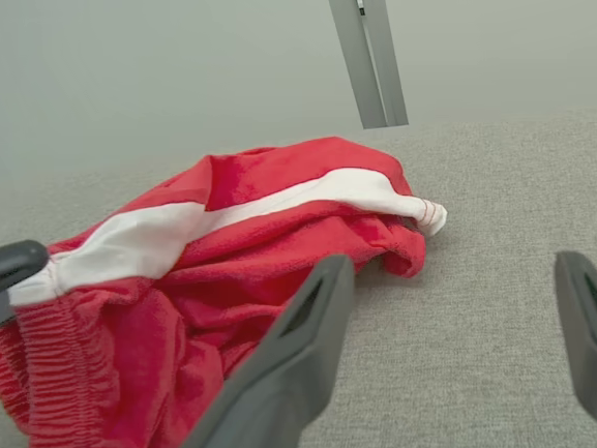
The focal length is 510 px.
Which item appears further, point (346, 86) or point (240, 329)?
point (346, 86)

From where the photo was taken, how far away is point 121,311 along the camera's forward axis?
0.711ft

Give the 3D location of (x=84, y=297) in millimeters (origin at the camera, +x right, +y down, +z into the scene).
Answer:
(-72, 26, 201)

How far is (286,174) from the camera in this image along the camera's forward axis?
1.033ft

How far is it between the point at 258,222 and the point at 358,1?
21.63 inches

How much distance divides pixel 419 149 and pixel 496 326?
210 millimetres

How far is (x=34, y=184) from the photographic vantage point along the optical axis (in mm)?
579

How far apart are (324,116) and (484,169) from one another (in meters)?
0.511

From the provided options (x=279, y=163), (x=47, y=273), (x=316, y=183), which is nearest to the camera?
(x=47, y=273)

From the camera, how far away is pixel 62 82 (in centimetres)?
94.7

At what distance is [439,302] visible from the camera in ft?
0.816

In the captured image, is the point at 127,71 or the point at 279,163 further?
the point at 127,71

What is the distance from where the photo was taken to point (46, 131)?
3.338ft

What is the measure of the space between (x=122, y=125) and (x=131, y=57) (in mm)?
129

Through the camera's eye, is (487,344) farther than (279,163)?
No

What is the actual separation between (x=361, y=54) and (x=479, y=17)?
0.179m

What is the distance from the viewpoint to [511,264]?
0.254 m

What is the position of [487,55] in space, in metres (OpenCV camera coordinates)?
(0.263, -0.240, 0.684)

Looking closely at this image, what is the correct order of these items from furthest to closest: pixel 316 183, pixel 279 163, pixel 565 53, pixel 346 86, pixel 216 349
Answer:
1. pixel 346 86
2. pixel 565 53
3. pixel 279 163
4. pixel 316 183
5. pixel 216 349

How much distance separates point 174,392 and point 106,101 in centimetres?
80.2

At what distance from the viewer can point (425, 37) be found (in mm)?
701

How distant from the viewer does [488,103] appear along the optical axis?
72.0 cm

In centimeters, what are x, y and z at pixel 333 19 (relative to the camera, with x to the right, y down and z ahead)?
(5.1, -29.2, 74.0)
